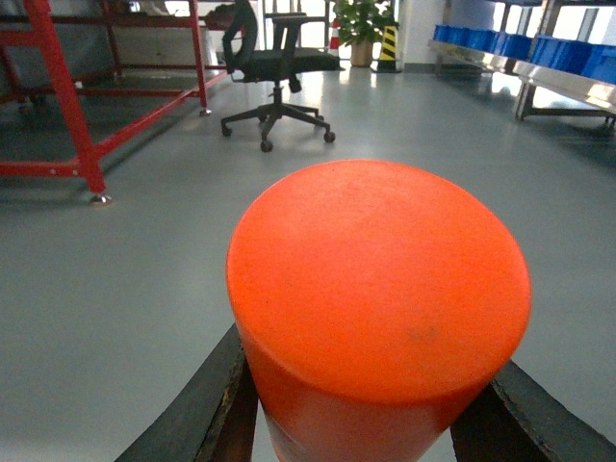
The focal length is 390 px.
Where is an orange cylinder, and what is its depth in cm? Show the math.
Position in the image: (379, 286)
Endpoints: (233, 310), (529, 310)
Size in pixels = 529 - 233 = 296 px
True size ≈ 4.7 cm
Distance = focal length * true size / size in pixels = 390 * 4.7 / 296 = 6.2 cm
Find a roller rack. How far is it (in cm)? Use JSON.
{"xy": [41, 36], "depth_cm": 111.8}
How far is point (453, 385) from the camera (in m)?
0.057
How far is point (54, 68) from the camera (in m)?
1.171
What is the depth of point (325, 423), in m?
0.065
